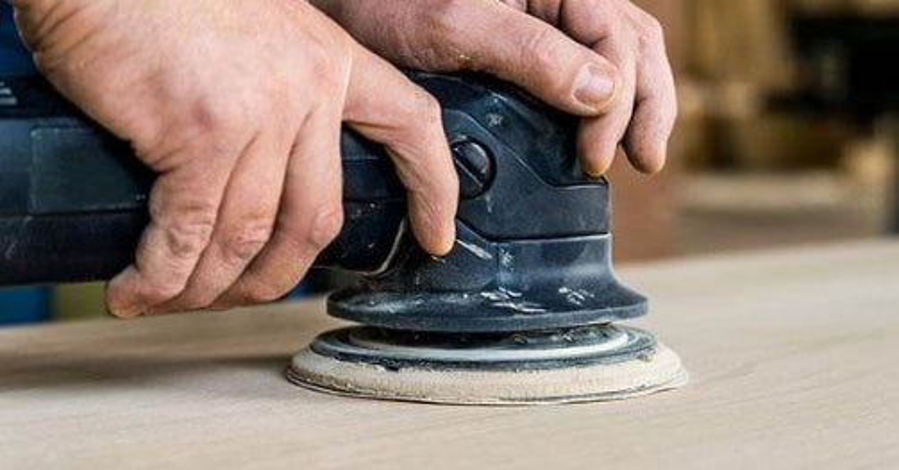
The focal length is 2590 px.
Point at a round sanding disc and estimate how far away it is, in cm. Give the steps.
Position in the image: (488, 365)
Edge pixels: (288, 369), (681, 365)
Size in pixels = √((681 − 288)² + (369 − 365)²) = 393 px
Actual size ≈ 14.9 cm
Depth = focal length × actual size ÷ size in pixels = 2590 × 14.9 ÷ 393 = 98.2 cm
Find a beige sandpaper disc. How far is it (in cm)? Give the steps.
Position in the image: (490, 383)
Edge pixels: (290, 379), (687, 376)
Size in pixels = √((687 − 290)² + (379 − 376)²) = 397 px
Actual size ≈ 14.9 cm
Depth = focal length × actual size ÷ size in pixels = 2590 × 14.9 ÷ 397 = 97.2 cm
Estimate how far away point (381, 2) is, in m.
1.031
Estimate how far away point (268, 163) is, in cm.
93.1
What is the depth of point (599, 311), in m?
1.000
